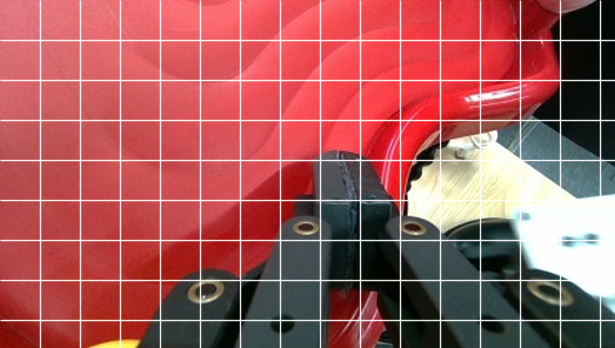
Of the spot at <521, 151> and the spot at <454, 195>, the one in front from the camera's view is the spot at <454, 195>.
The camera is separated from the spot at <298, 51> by 0.127 metres.
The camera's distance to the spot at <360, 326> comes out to 0.084 metres.
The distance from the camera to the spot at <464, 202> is 0.488 metres.
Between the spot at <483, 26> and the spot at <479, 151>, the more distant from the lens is the spot at <479, 151>.
